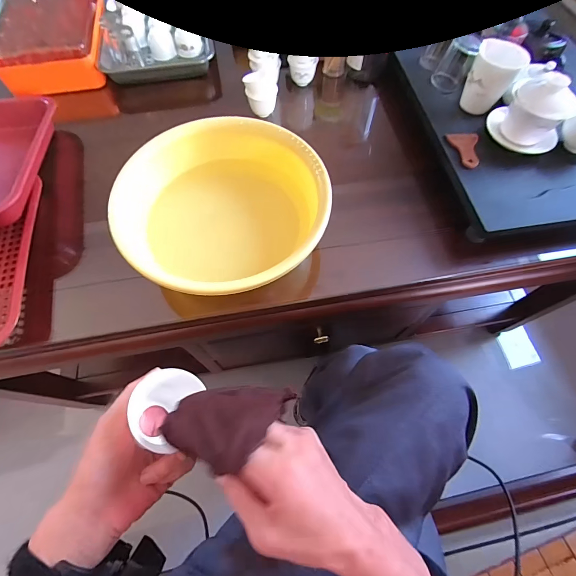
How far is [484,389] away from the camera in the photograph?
1.055m

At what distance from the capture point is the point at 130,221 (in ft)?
1.473

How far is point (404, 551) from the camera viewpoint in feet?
0.823

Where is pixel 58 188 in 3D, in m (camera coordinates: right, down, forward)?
(-0.416, -0.181, 0.579)

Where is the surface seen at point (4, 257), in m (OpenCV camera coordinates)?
(-0.430, -0.046, 0.484)

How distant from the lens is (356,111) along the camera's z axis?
29.23 inches

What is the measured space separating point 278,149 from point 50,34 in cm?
58.1

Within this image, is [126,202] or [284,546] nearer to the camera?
[284,546]

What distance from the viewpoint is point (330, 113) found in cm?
74.7

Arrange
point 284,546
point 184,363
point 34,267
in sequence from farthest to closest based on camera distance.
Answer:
point 184,363 > point 34,267 > point 284,546

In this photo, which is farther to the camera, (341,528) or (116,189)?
(116,189)

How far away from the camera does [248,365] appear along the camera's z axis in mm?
883

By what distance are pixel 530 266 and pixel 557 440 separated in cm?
71.8

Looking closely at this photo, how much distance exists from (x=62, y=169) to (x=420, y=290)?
0.687 m

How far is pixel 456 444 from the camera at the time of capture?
1.125 feet

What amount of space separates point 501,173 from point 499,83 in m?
0.136

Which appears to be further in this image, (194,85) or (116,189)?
(194,85)

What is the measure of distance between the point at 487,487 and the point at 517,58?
627 mm

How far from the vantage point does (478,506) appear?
1.480 ft

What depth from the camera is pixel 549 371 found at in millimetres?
922

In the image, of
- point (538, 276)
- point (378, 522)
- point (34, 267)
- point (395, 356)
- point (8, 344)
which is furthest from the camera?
point (538, 276)

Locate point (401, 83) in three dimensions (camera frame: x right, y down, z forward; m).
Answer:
(0.216, -0.392, 0.611)

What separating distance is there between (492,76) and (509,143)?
10.4 cm
